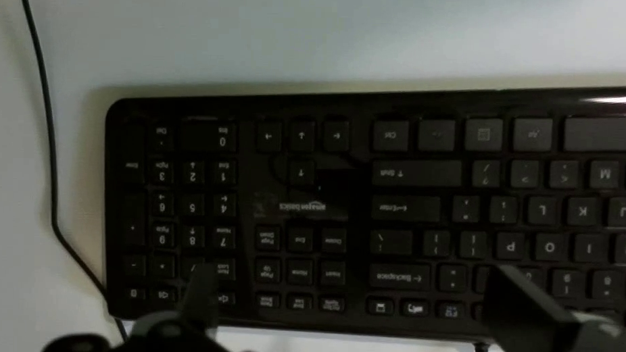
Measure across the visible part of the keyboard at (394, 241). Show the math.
Physical size: about 13.6 cm
Endpoints: (394, 92), (394, 335)
Apparent size = 335 - 92 = 243 px
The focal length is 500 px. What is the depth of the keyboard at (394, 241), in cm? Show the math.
Depth = focal length * physical size / apparent size = 500 * 13.6 / 243 = 28.0 cm
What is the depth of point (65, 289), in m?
0.345
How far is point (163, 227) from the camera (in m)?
0.299
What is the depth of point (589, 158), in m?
0.256
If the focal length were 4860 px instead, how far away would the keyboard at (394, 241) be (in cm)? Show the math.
Depth = focal length * physical size / apparent size = 4860 * 13.6 / 243 = 272.0 cm
